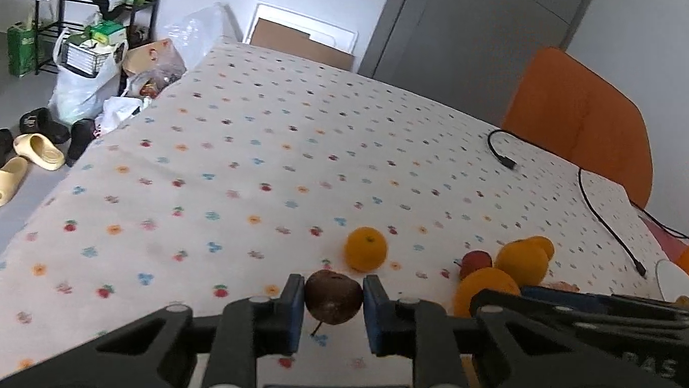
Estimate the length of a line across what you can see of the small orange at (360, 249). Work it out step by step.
Real size ≈ 2.5 cm
Edges: (343, 249), (387, 249)
Apparent size = 387 − 343 = 44 px
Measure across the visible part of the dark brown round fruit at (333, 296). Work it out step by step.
Real size ≈ 2.2 cm
Edges: (327, 269), (340, 324)
Apparent size = √((340 − 327)² + (324 − 269)²) = 57 px
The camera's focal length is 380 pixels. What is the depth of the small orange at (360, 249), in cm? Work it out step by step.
Distance = focal length × real size / apparent size = 380 × 2.5 / 44 = 21.6 cm
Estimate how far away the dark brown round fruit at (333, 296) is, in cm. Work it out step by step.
Distance = focal length × real size / apparent size = 380 × 2.2 / 57 = 14.7 cm
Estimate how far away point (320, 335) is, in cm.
17.5
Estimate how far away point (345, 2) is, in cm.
148.3
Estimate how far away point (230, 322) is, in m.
0.09
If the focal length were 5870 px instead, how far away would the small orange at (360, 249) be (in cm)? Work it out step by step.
Distance = focal length × real size / apparent size = 5870 × 2.5 / 44 = 333.5 cm
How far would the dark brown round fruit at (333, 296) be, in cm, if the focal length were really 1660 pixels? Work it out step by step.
Distance = focal length × real size / apparent size = 1660 × 2.2 / 57 = 64.1 cm
